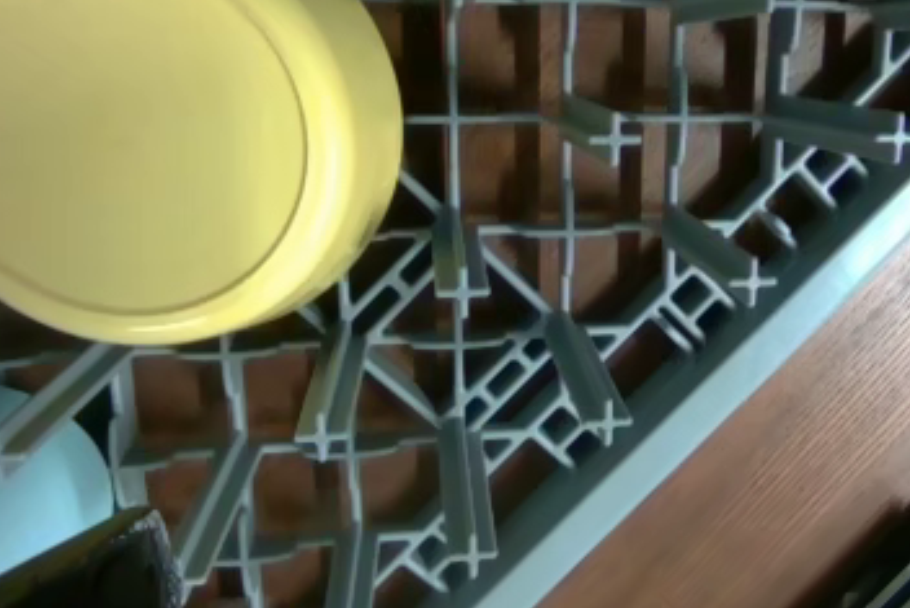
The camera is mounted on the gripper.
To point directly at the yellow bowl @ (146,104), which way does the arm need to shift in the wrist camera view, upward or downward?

Up

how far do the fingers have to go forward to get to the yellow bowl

11.0 cm

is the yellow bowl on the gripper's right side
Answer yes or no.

No

